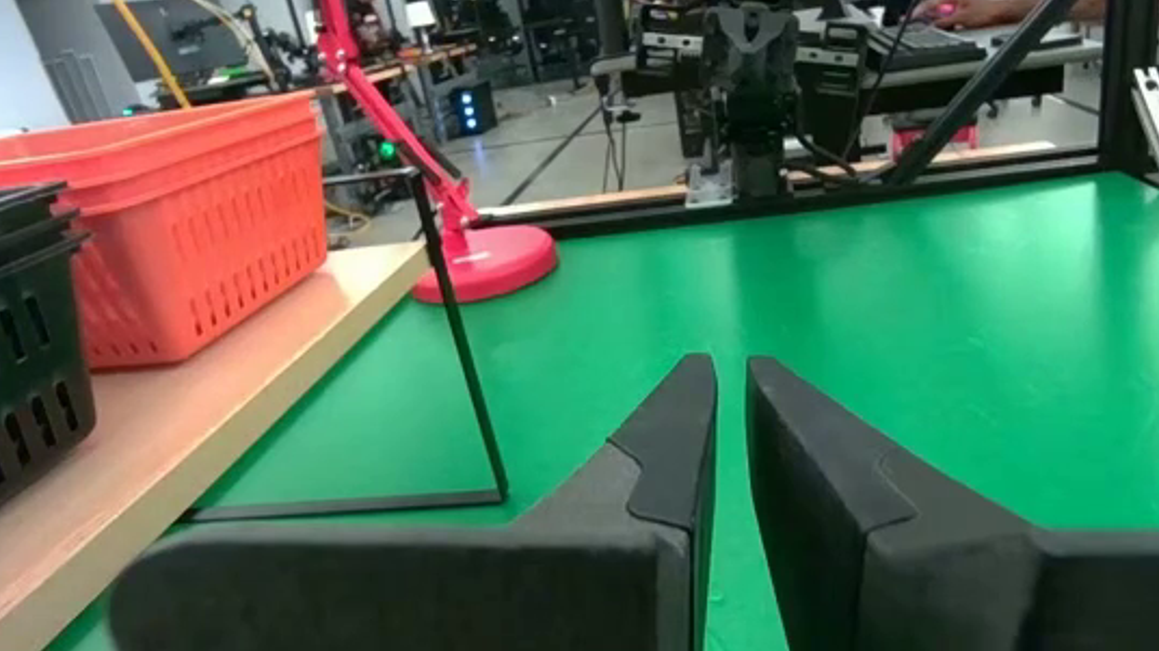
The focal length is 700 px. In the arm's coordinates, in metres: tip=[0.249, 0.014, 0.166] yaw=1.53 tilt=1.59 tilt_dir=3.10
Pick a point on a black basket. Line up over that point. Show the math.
Black basket: pixel (29, 390)
Spot straight below the gripper: below the image
Error right in the image ≈ -0.164 m
Error up in the image ≈ 0.049 m
Image right, in the arm's axes = (cos(yaw), sin(yaw)) = (cos(1.53), sin(1.53)) = (0.041, 0.999)
Image up, in the arm's axes = (-sin(yaw), cos(yaw)) = (-0.999, 0.041)
Move = error right · image right + error up · image up = -0.164 · (0.041, 0.999) + 0.049 · (-0.999, 0.041) = (-0.056, -0.162) m
Goal = tip + move = (0.249, 0.014) + (-0.056, -0.162) = (0.193, -0.148) m
Distance to move = √((-0.056)² + (-0.162)²) = 0.171 m
Already lined up (within 0.02 m)? 0.171 ≥ 0.02, so no
